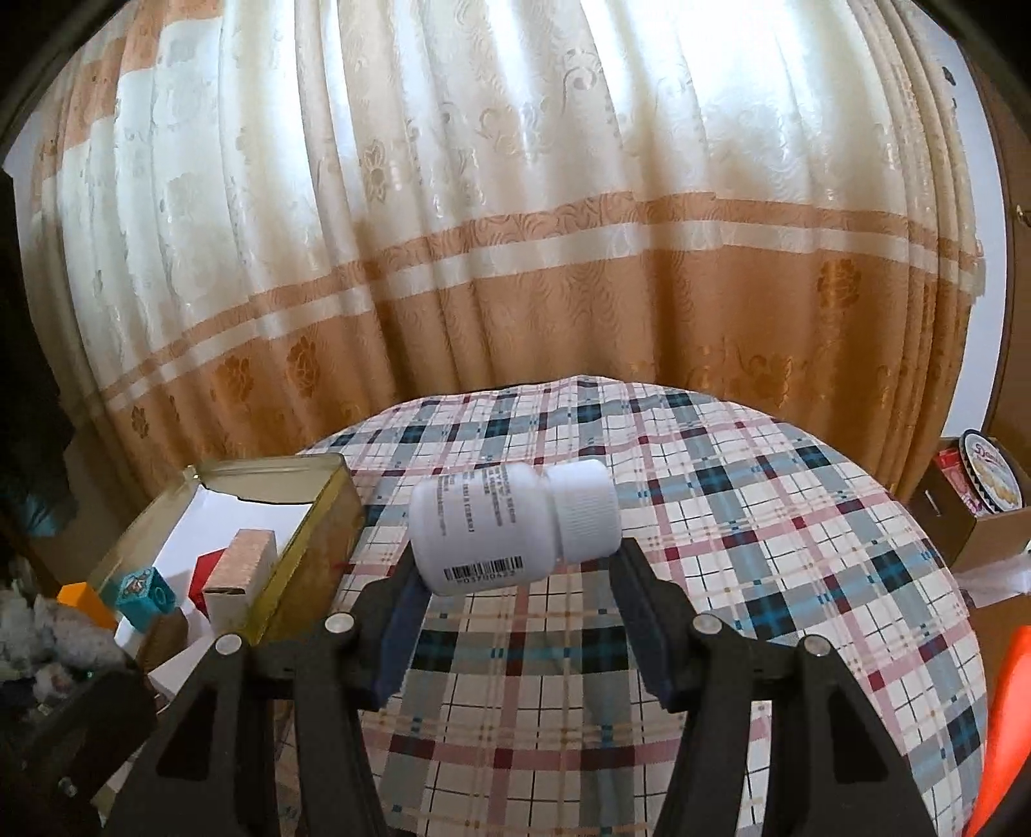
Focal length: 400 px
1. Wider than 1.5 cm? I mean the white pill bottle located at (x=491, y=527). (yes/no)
yes
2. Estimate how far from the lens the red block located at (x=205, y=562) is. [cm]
about 18.9 cm
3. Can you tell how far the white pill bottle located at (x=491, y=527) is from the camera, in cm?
about 9.8 cm
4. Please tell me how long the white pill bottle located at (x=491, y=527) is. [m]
about 0.055 m
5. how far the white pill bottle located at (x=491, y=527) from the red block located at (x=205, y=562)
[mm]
about 224 mm
